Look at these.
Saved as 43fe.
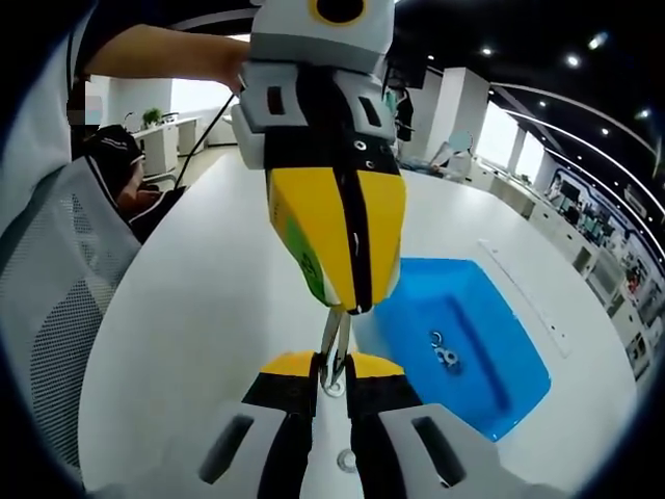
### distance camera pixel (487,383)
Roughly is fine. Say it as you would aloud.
One hundred forty-five millimetres

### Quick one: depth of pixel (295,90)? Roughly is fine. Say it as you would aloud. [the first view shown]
Eighty millimetres

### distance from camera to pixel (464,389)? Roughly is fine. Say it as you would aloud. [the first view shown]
One hundred forty-one millimetres

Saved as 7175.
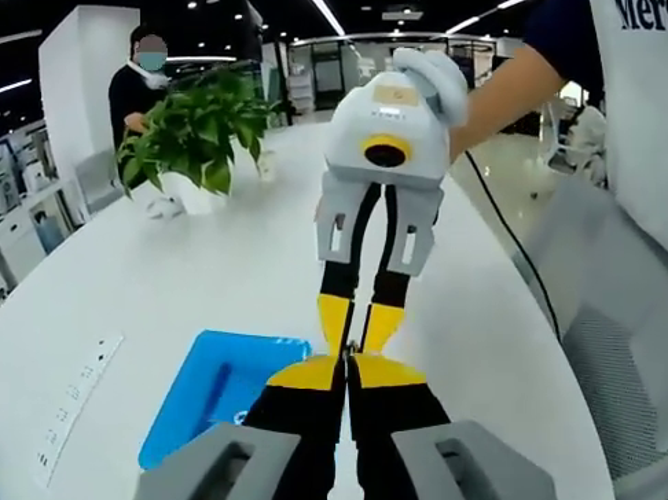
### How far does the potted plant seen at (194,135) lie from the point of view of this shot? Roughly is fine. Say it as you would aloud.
Four hundred ninety-nine millimetres

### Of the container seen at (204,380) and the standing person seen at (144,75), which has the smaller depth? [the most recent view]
The container

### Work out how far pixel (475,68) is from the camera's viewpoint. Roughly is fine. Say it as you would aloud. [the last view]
Four thousand nine hundred twenty-two millimetres

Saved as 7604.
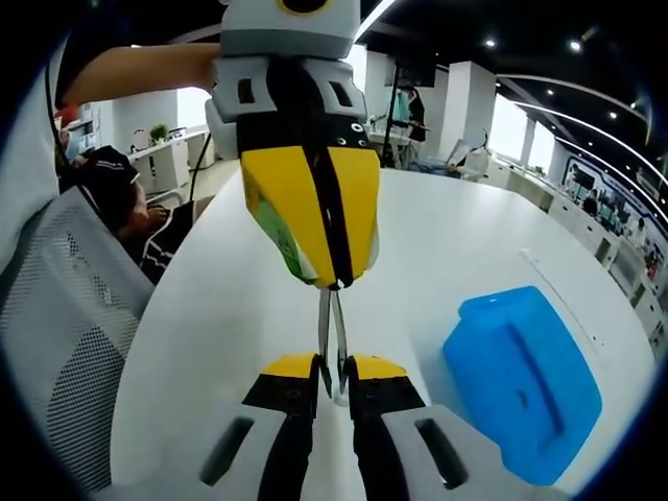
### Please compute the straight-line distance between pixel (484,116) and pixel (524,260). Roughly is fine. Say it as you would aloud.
Four thousand two hundred ninety millimetres

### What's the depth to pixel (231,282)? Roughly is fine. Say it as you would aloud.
Two hundred fifteen millimetres

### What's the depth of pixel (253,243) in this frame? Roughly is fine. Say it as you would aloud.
Two hundred seventy-four millimetres

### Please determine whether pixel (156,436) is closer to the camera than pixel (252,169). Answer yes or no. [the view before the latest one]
Yes

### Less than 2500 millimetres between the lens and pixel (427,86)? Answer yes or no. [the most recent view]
Yes

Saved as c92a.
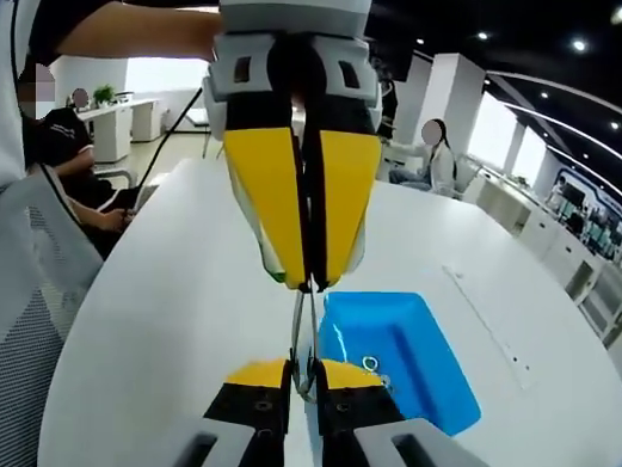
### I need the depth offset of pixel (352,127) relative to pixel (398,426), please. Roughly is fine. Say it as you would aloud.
Twenty-nine millimetres

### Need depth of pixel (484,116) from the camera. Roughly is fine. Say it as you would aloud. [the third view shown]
Two thousand seven hundred fifty-eight millimetres

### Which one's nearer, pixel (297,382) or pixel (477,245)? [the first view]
Pixel (297,382)

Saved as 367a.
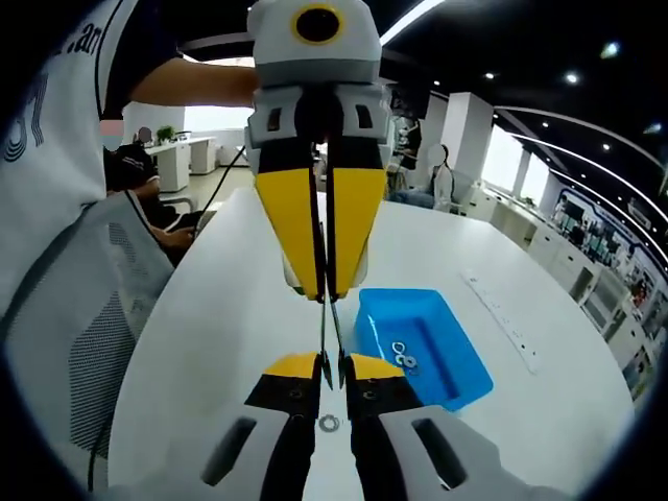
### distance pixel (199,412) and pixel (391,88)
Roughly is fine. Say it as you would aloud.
Two thousand two hundred sixty millimetres

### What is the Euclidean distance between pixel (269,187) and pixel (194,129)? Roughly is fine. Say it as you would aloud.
Four thousand nine hundred twenty-six millimetres

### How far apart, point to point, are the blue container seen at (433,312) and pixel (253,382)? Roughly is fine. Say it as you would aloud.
Two hundred fifty-one millimetres

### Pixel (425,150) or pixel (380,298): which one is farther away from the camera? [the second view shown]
Pixel (380,298)

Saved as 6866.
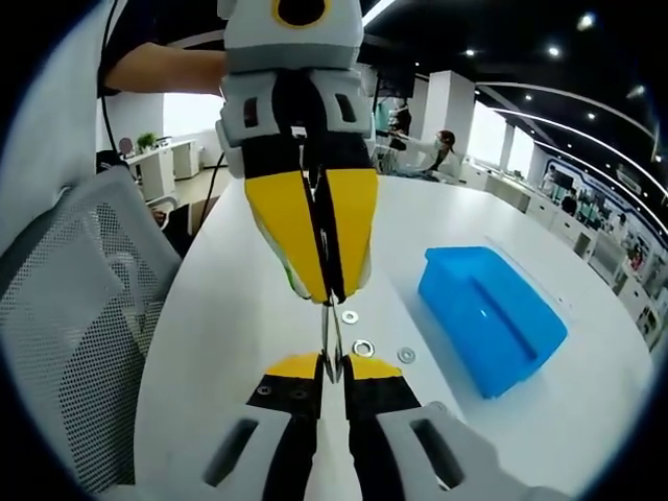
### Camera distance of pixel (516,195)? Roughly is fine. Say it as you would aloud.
Two thousand three hundred thirty-five millimetres

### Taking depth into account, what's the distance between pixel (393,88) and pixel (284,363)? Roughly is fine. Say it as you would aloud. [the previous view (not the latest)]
Two thousand one hundred seventy-six millimetres

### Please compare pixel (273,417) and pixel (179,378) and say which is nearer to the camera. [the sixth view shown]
Pixel (273,417)

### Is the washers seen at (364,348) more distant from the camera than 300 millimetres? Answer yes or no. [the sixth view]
No

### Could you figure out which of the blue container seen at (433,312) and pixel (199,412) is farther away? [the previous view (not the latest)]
The blue container seen at (433,312)

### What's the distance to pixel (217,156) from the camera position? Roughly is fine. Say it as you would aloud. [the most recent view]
Three thousand five hundred forty-seven millimetres

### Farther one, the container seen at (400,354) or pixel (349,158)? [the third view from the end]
The container seen at (400,354)

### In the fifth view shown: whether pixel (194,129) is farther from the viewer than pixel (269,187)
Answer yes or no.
Yes

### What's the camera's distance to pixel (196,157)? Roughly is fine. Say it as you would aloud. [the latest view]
Three thousand two hundred sixty millimetres

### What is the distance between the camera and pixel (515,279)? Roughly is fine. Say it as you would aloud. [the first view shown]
Two hundred ninety-six millimetres

